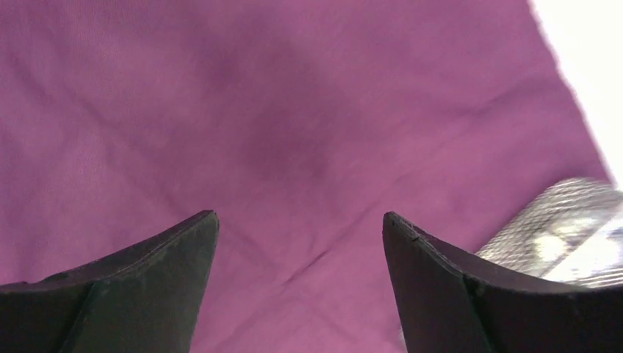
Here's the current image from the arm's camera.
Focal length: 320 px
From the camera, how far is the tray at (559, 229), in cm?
29.1 cm
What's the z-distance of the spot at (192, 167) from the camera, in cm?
22.8 cm
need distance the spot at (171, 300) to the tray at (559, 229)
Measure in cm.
33.4 cm
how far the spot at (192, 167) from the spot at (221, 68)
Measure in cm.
7.2 cm
